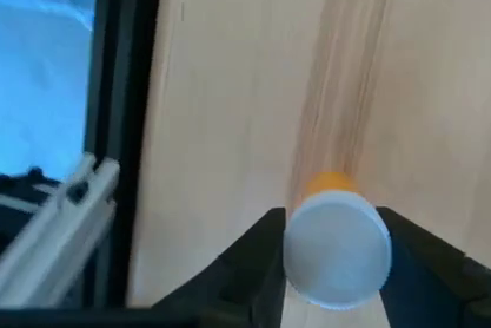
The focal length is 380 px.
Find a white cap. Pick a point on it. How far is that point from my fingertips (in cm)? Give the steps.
Where the fingertips would meet: pixel (338, 220), depth ≈ 10.9 cm
White cap: pixel (337, 240), depth ≈ 8.8 cm
Ahead = object depth − fingertip depth = 8.8 − 10.9 = -2.1 cm
Right of the fingertips ≈ -0.2 cm
Down from the fingertips ≈ 0.1 cm
Distance = √(ahead² + right² + down²) = √((-2.1)² + (-0.2)² + 0.1²) = 2.1 cm
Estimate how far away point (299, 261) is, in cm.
8.9
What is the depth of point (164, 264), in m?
0.188
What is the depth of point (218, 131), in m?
0.170
